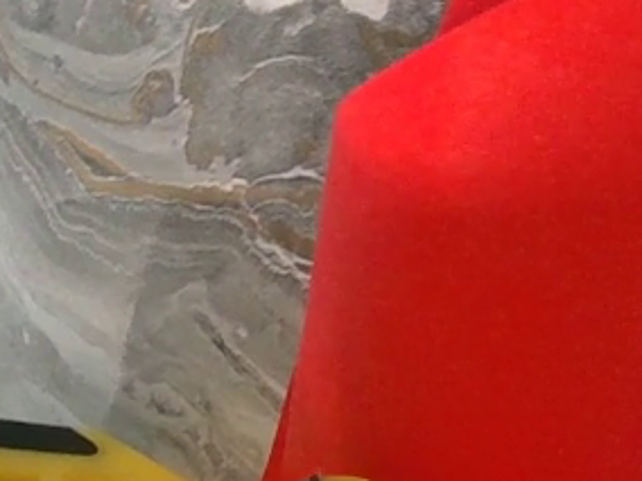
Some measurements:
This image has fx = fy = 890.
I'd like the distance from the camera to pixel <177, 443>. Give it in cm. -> 14
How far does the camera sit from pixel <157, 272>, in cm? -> 13
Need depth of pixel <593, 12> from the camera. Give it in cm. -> 8
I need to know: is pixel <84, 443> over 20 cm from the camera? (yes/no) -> No.
